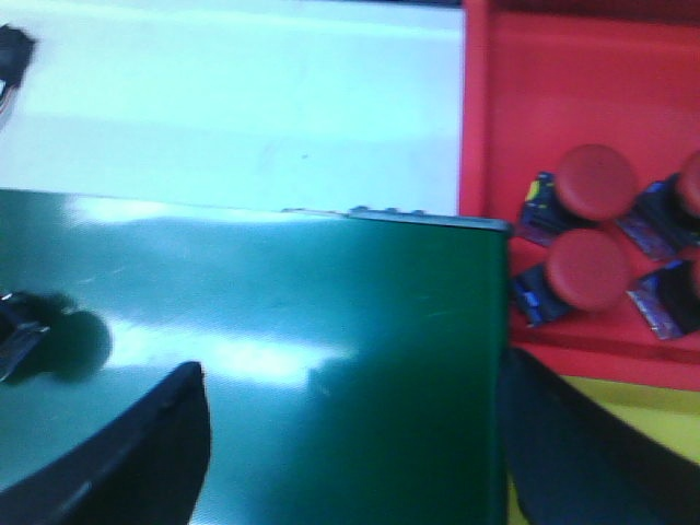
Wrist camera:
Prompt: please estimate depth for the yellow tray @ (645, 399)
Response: About 29.1 cm.

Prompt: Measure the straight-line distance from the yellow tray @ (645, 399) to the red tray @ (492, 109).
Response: About 19.1 cm.

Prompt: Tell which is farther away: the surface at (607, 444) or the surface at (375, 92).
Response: The surface at (375, 92).

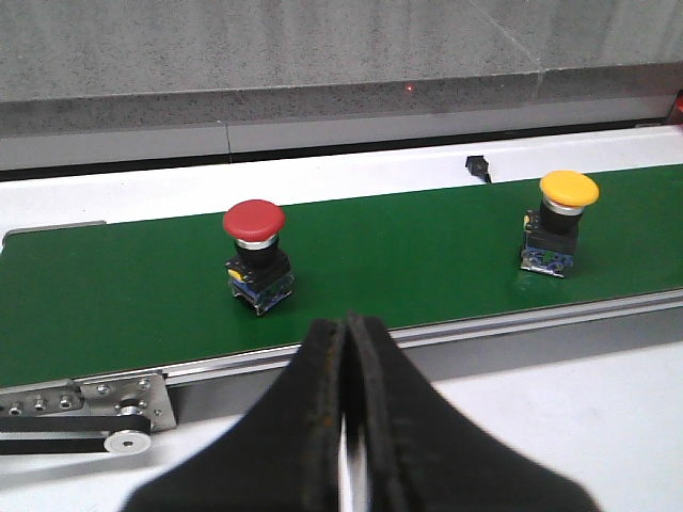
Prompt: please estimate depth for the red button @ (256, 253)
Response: About 33.7 cm.

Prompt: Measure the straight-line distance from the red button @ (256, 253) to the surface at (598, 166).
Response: About 48.1 cm.

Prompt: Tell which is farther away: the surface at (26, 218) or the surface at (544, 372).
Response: The surface at (26, 218).

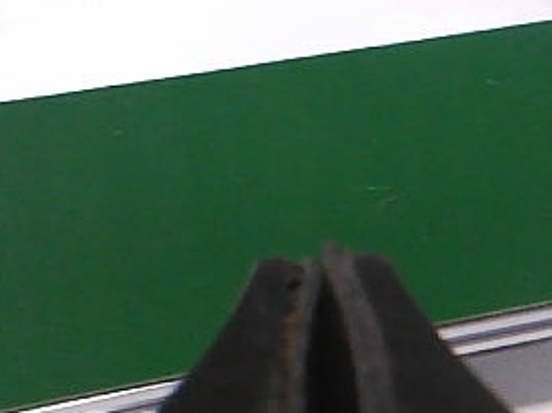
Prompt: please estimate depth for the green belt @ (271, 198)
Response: About 40.1 cm.

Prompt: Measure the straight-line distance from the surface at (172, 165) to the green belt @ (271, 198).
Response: About 4.5 cm.

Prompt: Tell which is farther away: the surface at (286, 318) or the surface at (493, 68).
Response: The surface at (493, 68).

